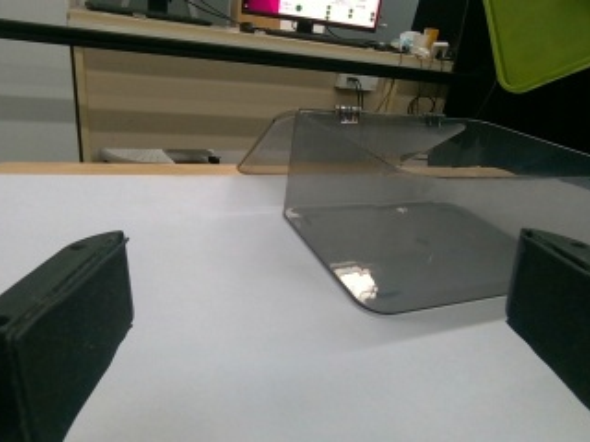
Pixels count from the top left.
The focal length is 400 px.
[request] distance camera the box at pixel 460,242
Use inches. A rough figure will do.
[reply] Approximately 10 in
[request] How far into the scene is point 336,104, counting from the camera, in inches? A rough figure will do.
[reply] Approximately 63 in
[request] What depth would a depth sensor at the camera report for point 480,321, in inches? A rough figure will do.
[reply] Approximately 11 in
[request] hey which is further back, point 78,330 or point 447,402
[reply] Point 447,402
